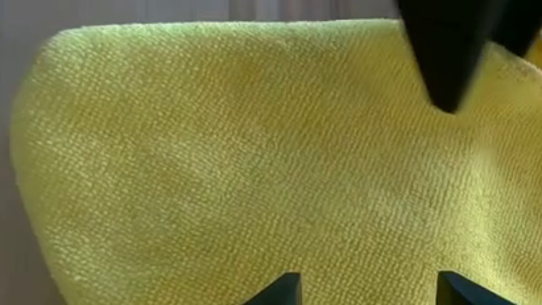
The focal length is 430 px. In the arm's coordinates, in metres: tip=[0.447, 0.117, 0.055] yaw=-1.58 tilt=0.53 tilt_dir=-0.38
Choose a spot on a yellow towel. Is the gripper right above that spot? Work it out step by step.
Yellow towel: at (239, 153)
Spot straight below the gripper: (336, 284)
Gap right in the image ≈ -0.034 m
Gap up in the image ≈ 0.046 m
Image right, in the arm's axes = (cos(yaw), sin(yaw)) = (cos(-1.58), sin(-1.58)) = (-0.009, -1.000)
Image up, in the arm's axes = (-sin(yaw), cos(yaw)) = (1.000, -0.009)
Move = gap right × image right + gap up × image up = -0.034 × (-0.009, -1.000) + 0.046 × (1.000, -0.009) = (0.046, 0.034) m
Target = tip + move = (0.447, 0.117) + (0.046, 0.034) = (0.493, 0.151) m
Distance to move = √(0.046² + 0.034²) = 0.057 m
Lined up (within 0.02 m)? 0.057 ≥ 0.02, so no
